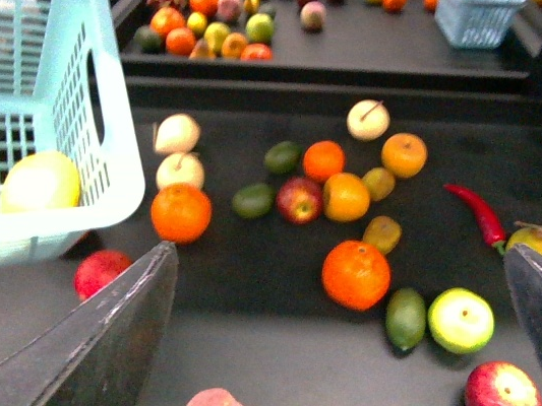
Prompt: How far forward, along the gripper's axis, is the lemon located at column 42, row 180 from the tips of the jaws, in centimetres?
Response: 24.0 cm

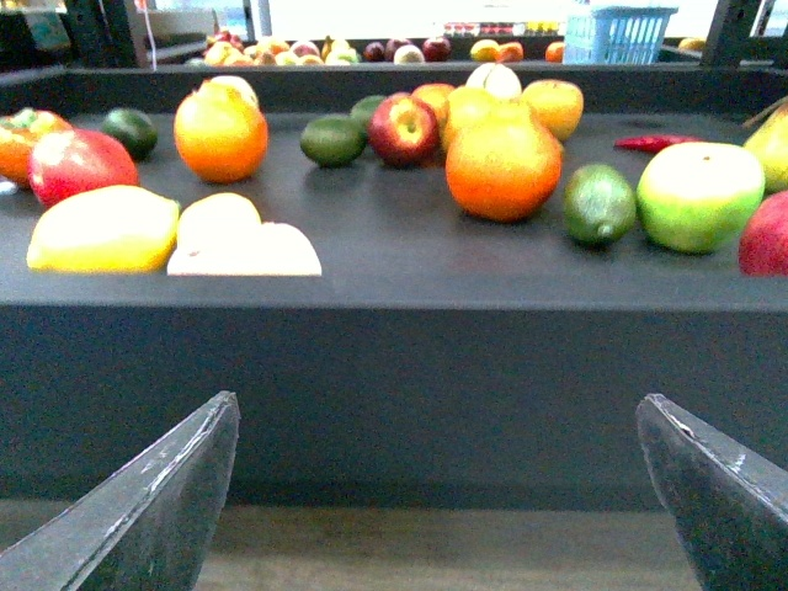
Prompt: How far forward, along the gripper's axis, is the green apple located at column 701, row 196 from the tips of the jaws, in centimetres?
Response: 24.8 cm

